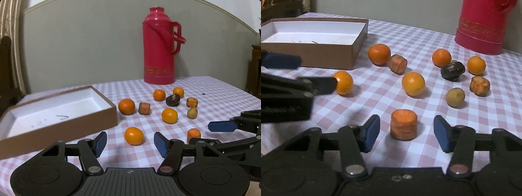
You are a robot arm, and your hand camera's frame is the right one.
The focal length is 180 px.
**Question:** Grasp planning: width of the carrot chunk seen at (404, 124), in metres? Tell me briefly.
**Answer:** For the carrot chunk seen at (404, 124), the width is 0.028 metres.

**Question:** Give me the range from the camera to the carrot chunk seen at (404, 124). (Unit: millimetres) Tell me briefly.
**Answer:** From the viewpoint of this photo, the carrot chunk seen at (404, 124) is 164 millimetres away.

